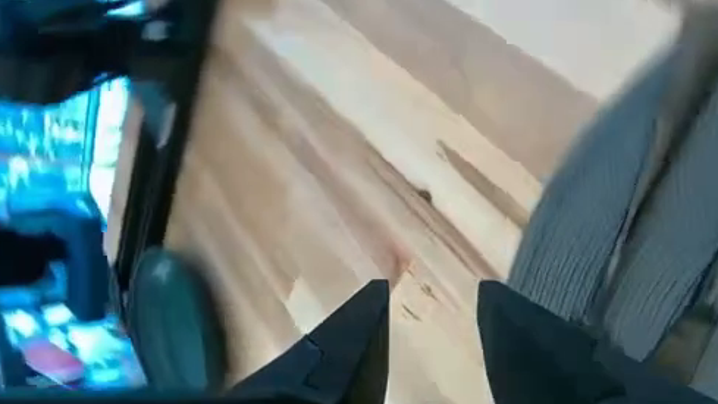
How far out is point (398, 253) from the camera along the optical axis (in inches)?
11.61

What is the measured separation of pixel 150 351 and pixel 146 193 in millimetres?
187

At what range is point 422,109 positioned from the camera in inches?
10.84

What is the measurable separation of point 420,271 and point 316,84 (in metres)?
0.156

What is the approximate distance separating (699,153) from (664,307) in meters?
0.062

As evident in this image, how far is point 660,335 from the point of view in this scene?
182 millimetres

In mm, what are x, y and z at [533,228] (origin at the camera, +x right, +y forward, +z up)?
(85, 224, -13)

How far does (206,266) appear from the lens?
0.498m

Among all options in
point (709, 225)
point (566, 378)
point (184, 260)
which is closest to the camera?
point (566, 378)

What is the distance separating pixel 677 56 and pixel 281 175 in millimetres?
283

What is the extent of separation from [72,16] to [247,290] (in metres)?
0.259

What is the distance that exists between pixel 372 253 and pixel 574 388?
255mm

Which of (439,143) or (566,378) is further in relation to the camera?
(439,143)

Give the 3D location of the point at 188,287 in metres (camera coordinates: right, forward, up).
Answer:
(-0.173, 0.496, -0.087)

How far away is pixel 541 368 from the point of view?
6.9 cm

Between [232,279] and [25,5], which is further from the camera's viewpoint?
[232,279]

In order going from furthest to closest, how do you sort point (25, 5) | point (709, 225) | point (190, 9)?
point (190, 9)
point (25, 5)
point (709, 225)

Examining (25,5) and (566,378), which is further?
(25,5)

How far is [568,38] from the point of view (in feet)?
0.683

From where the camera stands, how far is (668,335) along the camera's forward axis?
0.589ft

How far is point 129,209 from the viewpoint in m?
0.614

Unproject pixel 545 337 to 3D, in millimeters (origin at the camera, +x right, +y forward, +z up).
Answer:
(30, 72, -21)

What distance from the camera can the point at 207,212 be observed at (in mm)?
486
